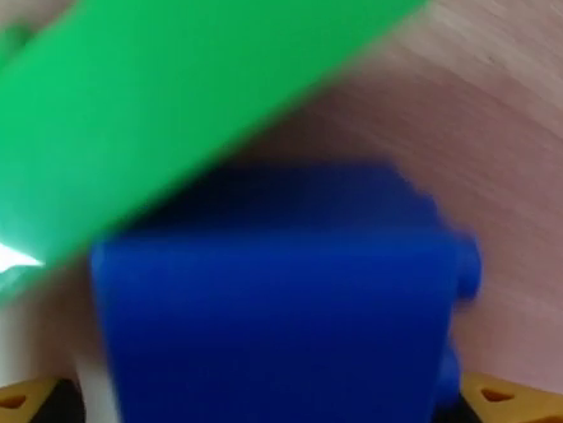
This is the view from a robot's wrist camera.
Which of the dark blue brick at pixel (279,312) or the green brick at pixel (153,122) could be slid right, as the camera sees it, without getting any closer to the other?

the dark blue brick

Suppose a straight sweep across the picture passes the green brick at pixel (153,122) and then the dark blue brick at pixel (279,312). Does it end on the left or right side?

right

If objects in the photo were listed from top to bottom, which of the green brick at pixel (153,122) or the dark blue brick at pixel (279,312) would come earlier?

the green brick

